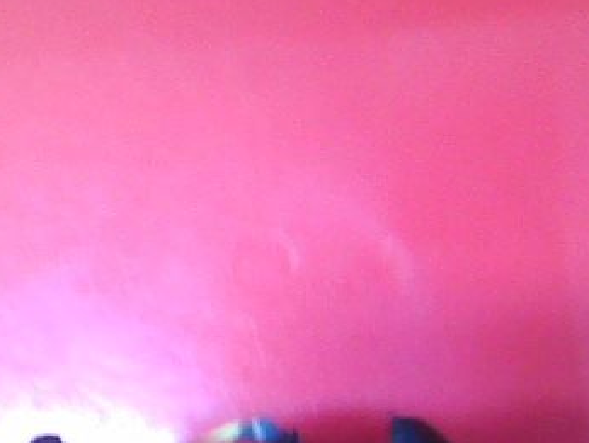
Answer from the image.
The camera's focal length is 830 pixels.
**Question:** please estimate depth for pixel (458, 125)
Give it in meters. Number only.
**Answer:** 0.197

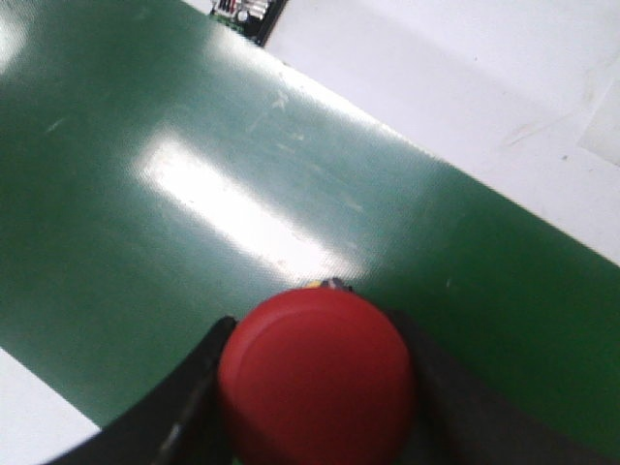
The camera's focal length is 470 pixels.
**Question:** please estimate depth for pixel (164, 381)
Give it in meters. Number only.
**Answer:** 0.086

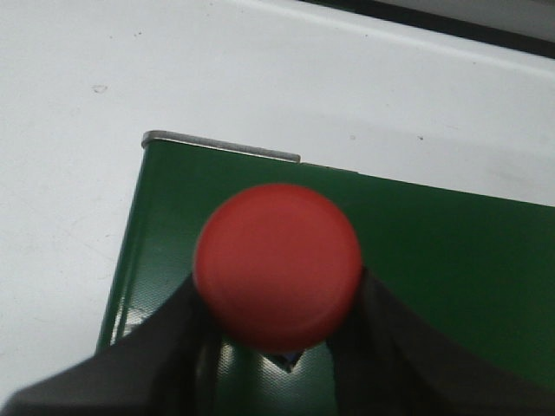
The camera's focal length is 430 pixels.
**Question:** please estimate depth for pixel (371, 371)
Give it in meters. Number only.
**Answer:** 0.062

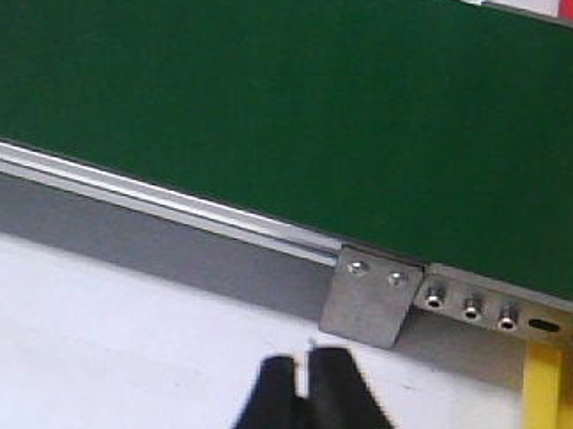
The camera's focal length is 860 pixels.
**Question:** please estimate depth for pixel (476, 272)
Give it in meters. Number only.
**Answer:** 0.326

